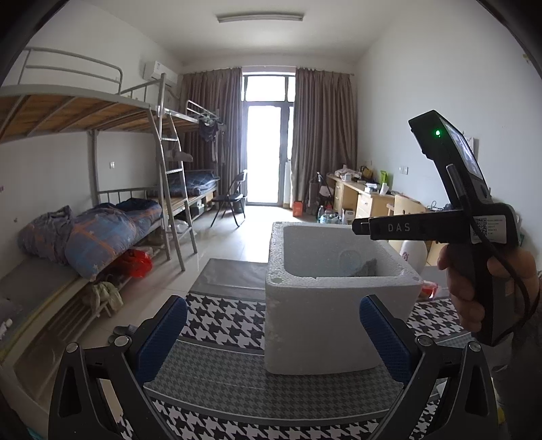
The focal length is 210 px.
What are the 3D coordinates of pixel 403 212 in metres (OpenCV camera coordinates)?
(0.822, -0.147, 1.122)

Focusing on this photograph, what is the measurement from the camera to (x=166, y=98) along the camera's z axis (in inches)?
107.94

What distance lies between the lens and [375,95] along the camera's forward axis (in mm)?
2309

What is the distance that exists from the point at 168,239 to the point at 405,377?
84.01 inches

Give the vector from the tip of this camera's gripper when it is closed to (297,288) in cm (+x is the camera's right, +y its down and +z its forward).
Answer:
(2.2, 1.1, 4.6)

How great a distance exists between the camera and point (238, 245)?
7.644 feet

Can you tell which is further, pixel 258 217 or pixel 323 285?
pixel 258 217

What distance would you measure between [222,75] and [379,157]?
119.94 inches

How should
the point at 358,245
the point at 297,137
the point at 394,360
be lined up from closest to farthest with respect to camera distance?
the point at 394,360
the point at 358,245
the point at 297,137

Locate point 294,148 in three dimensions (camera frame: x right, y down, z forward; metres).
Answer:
(0.376, -1.522, 3.417)

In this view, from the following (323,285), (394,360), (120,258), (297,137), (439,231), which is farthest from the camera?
(297,137)

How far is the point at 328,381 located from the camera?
0.737ft

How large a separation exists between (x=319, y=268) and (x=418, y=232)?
229 mm

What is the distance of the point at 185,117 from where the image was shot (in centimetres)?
192.1

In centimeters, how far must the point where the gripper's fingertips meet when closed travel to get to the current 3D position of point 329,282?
7.3

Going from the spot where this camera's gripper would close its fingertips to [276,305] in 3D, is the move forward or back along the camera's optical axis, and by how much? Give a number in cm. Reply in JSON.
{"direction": "forward", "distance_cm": 5.5}

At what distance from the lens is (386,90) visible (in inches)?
77.74

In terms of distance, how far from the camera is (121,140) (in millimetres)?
1962

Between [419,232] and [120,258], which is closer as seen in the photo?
[419,232]

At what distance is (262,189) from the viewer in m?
3.828

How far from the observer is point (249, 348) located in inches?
11.10

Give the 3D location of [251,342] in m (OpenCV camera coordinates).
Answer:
(-0.033, 0.166, 0.293)

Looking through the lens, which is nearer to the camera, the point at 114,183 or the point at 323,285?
the point at 323,285

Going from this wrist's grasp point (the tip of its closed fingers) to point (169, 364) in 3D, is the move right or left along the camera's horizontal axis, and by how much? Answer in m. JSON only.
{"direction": "left", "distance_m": 0.149}

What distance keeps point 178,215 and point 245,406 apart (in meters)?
2.603

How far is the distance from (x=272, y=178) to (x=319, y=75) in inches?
86.19

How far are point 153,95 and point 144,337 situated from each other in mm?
3701
